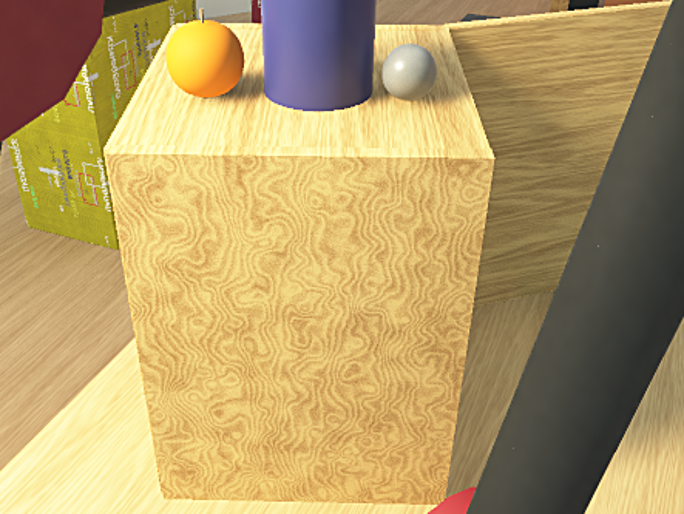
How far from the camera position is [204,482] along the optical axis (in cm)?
73.4

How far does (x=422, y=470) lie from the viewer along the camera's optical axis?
72.4 cm

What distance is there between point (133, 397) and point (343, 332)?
1.106ft

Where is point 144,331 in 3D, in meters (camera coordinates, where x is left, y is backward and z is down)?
(0.159, -0.637, 0.060)

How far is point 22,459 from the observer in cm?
78.5

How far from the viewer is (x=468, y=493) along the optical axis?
1.931 feet

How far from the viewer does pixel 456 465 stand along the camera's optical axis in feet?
2.602

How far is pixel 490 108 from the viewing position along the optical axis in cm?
86.9

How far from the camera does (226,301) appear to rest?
2.040 feet

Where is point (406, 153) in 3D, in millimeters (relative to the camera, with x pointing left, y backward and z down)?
(-45, -561, -71)

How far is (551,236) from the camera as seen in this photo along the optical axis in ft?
3.277

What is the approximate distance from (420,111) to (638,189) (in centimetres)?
23.9

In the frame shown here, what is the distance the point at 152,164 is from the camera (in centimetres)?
55.8

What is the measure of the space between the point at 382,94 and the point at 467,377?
384mm

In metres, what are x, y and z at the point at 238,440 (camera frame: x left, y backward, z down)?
(0.093, -0.704, 0.165)
